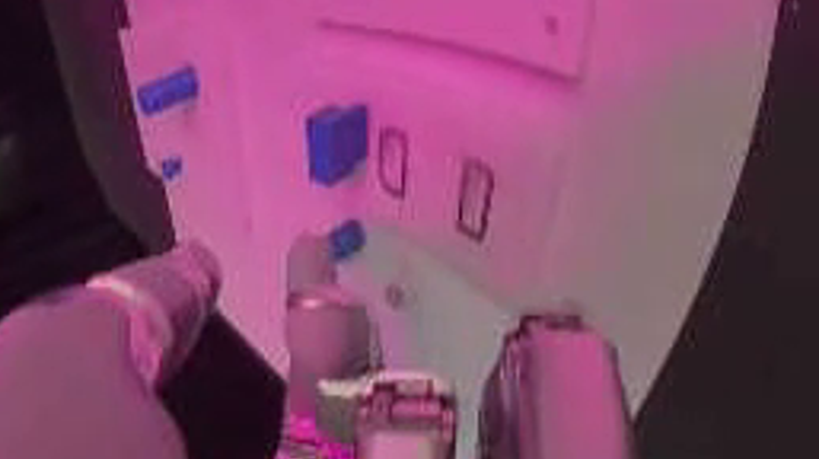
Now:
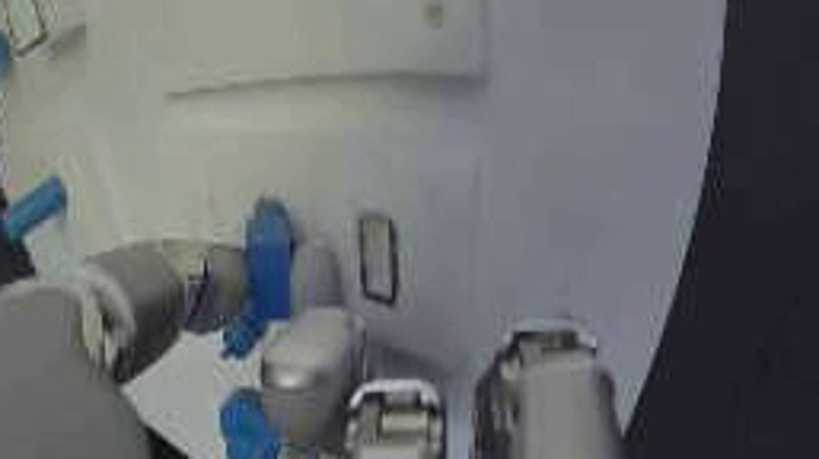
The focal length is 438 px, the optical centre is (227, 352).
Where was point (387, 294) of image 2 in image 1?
[476, 231]
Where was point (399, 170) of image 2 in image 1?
[504, 134]
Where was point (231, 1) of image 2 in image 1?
out of view
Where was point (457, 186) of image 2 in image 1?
[546, 159]
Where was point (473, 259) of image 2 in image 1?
[548, 220]
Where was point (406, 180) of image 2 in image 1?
[508, 143]
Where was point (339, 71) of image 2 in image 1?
[471, 45]
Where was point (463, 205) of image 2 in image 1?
[548, 175]
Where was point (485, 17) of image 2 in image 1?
[588, 39]
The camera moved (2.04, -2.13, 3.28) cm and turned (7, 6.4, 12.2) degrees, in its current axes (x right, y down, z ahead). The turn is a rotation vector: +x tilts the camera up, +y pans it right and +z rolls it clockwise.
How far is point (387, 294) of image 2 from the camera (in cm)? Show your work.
Match in image 1: (476, 231)
Lens distortion: too large to triangulate
Depth by eye: about 13.7 cm
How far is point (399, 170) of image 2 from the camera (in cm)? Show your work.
Match in image 1: (504, 134)
Lens distortion: too large to triangulate
Depth by eye: about 11.3 cm
